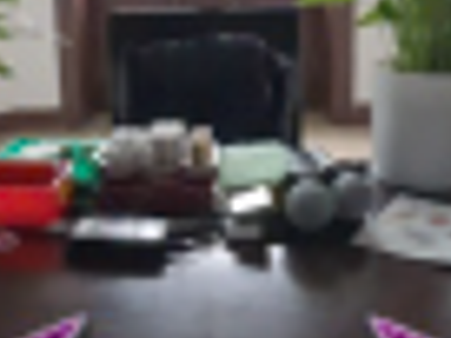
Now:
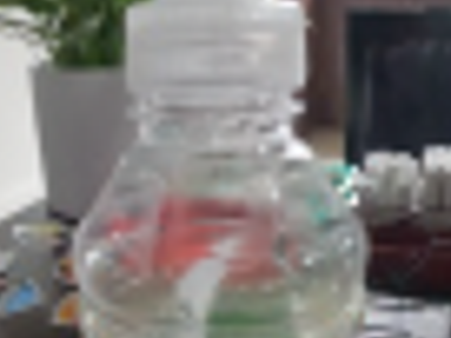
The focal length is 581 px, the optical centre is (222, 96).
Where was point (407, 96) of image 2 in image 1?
[158, 83]
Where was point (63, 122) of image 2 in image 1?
out of view
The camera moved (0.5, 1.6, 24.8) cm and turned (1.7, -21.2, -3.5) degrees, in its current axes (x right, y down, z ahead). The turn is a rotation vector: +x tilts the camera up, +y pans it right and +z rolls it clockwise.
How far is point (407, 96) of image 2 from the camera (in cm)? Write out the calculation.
Same point in image 1: (158, 83)
Lens distortion: too large to triangulate
Estimated depth ~ 92.0 cm
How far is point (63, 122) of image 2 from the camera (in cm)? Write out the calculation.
Same point in image 1: out of view, so can't triangulate
Estimated depth ~ 55.8 cm
